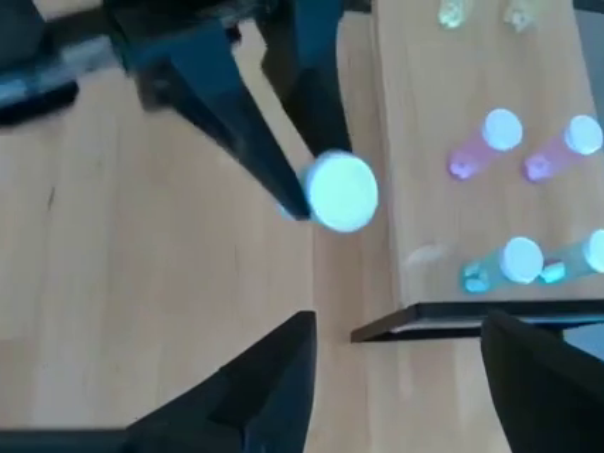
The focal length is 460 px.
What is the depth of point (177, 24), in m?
0.145
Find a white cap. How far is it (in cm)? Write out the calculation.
Location: (501, 132)
Edge pixels: (502, 109), (502, 150)
Size in the image = 150 − 109 = 41 px
Actual size ≈ 2.8 cm
Distance from the camera = focal length × actual size ÷ size in the image = 460 × 2.8 ÷ 41 = 31.4 cm
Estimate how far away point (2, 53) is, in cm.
12.7
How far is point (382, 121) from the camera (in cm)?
35.7
